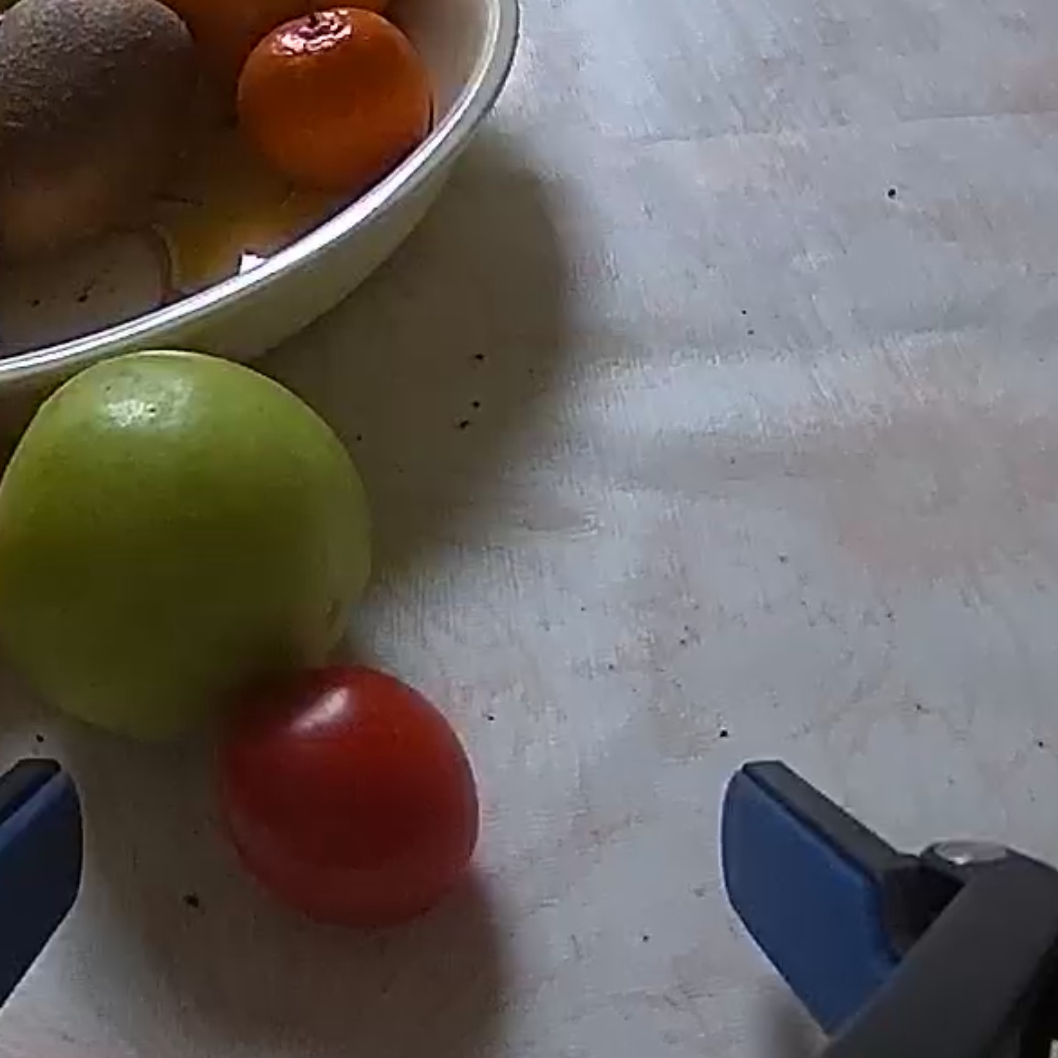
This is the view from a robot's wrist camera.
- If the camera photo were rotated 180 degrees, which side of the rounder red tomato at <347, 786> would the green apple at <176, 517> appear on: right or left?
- right
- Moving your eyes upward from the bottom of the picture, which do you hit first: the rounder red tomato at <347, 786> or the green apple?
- the rounder red tomato
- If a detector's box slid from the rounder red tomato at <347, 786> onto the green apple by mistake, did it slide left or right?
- left
